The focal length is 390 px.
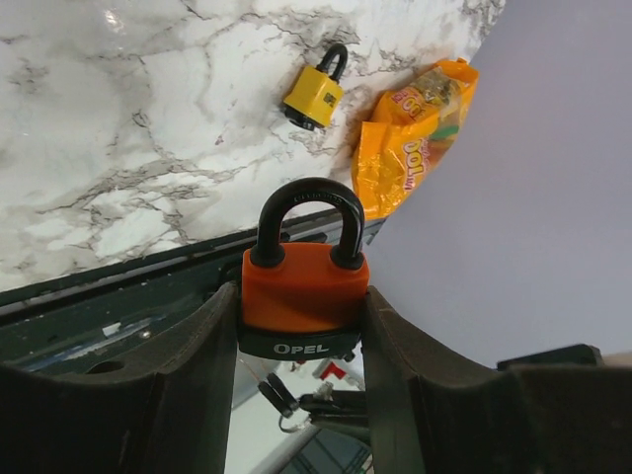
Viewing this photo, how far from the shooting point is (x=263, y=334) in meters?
0.13

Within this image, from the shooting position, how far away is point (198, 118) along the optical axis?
0.26m

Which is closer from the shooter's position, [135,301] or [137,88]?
[137,88]

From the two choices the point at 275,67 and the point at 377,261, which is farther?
the point at 377,261

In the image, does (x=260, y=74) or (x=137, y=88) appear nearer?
(x=137, y=88)

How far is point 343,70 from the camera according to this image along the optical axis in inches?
12.70

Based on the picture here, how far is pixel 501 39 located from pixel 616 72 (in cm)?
15.6

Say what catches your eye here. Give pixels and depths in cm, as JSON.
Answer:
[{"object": "black shackle", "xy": [339, 52], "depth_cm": 30.2}, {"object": "orange crinkled snack packet", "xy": [415, 128], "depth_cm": 41.3}]

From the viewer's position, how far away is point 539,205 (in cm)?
58.4

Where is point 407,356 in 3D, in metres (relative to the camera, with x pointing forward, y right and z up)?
(0.079, 0.018, -0.024)

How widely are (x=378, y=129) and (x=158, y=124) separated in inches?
9.21

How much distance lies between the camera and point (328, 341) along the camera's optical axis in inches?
5.17

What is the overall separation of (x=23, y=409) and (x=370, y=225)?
70.3 cm

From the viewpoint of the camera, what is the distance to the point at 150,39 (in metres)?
0.20

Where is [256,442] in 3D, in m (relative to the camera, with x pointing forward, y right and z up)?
(2.257, -0.367, -1.181)

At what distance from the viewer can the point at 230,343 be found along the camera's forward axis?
11.9 cm

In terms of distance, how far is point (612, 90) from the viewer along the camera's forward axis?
1.656 feet

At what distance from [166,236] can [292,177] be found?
0.15 meters
